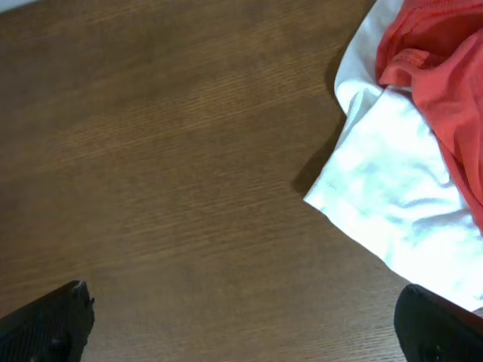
### If the gripper were to line up with the white garment at (385, 194), would it shift left or right?
A) right B) left
A

